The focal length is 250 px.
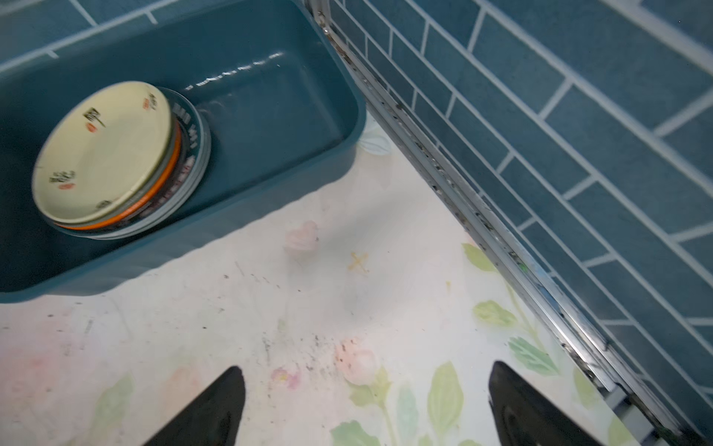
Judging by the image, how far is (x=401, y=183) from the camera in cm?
30.5

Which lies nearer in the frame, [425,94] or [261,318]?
[261,318]

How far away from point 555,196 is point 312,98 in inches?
12.06

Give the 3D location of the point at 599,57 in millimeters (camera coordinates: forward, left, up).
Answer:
(170, -164, 109)

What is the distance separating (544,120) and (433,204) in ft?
0.404

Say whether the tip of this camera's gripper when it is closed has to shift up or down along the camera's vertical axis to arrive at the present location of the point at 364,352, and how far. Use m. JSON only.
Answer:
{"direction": "down", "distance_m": 0.061}

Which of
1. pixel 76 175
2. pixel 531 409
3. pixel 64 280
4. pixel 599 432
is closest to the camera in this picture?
pixel 531 409

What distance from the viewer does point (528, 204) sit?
0.280m

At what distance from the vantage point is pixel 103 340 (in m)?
0.251

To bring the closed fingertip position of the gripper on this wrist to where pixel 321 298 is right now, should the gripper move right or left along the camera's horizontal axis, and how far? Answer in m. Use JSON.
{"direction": "left", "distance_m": 0.038}

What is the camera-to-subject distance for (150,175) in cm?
25.2

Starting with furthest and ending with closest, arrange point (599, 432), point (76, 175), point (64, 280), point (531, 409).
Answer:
point (76, 175) → point (599, 432) → point (64, 280) → point (531, 409)

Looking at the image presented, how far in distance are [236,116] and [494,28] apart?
0.311m

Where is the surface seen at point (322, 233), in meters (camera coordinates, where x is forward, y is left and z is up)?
(0.285, 0.040, -0.005)

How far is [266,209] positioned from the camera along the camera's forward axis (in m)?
0.268

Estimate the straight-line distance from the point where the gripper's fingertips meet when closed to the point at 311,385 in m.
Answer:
0.170

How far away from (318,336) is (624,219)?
28.1 centimetres

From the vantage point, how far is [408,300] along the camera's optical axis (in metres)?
0.259

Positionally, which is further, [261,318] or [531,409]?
[261,318]

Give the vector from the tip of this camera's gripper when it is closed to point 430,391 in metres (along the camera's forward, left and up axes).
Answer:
(0.136, -0.067, -0.089)

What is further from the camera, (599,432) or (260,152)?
(260,152)

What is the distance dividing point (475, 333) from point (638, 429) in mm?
161

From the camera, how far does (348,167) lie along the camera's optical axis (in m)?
0.284

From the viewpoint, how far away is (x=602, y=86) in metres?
0.176

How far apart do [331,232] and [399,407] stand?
0.568 feet

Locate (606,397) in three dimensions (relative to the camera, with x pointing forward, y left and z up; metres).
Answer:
(0.238, -0.238, -0.149)

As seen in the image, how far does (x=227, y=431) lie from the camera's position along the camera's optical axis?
0.084 metres
